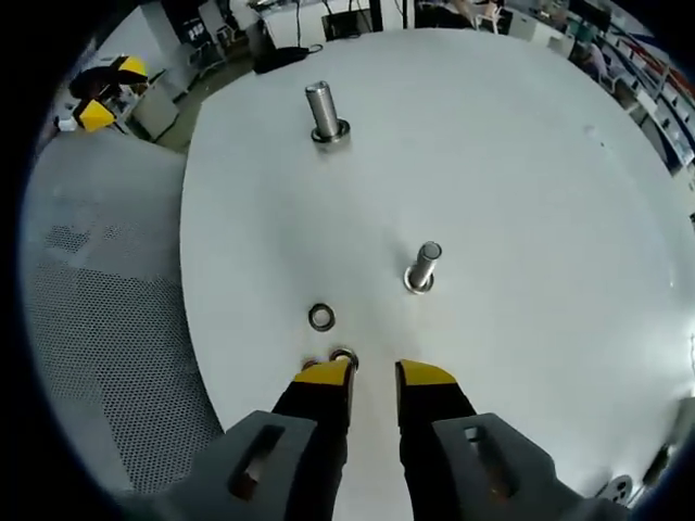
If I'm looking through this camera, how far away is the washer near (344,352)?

13.6 cm or so.

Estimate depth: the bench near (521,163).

16.8 cm from the camera.

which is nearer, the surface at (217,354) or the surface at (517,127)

The surface at (217,354) is in front.

